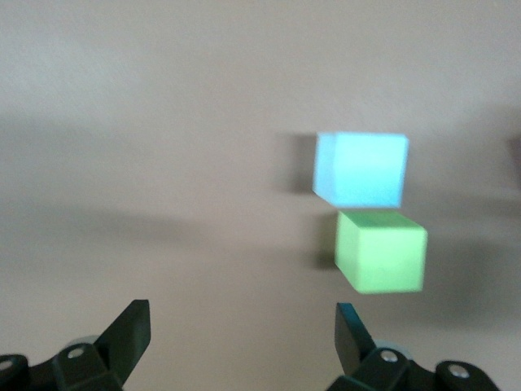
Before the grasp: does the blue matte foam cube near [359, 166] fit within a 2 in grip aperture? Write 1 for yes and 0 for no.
0

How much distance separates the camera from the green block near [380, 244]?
It's 10.8 in away.

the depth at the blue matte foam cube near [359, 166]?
10.0 in or so.

